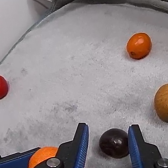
Question: Give me the range from the camera to the small dark purple fruit seen at column 113, row 142. [inches]
Answer: Its depth is about 4.9 inches.

Question: Need depth of the small orange fruit seen at column 138, row 46 from the camera. [inches]
Answer: Roughly 6.7 inches from the viewpoint.

Question: How wide do my fingers need to spread to hold the small orange fruit seen at column 138, row 46? [inches]
Answer: 1.1 inches

Question: I'd like to know the distance between the small orange fruit seen at column 138, row 46 and the small dark purple fruit seen at column 113, row 142. [inches]
Answer: Looks like 3.8 inches.

